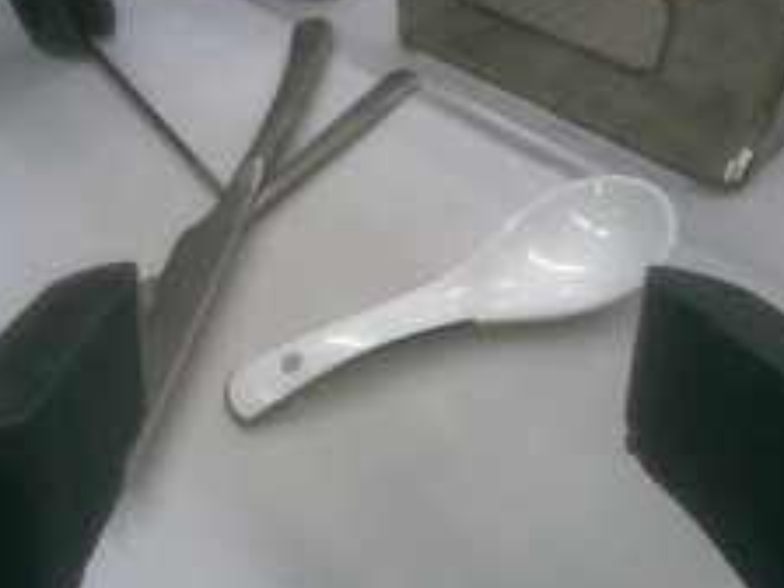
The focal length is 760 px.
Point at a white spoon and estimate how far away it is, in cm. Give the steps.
Position in the image: (561, 264)
Opposite edges: (270, 350), (675, 215)
Size in the image = √((675 - 270)² + (350 - 215)²) = 427 px
Physical size ≈ 12.1 cm
Distance from the camera = focal length × physical size / size in the image = 760 × 12.1 / 427 = 21.5 cm
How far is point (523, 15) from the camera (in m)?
0.267
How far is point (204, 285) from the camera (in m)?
0.228
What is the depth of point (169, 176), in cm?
27.9
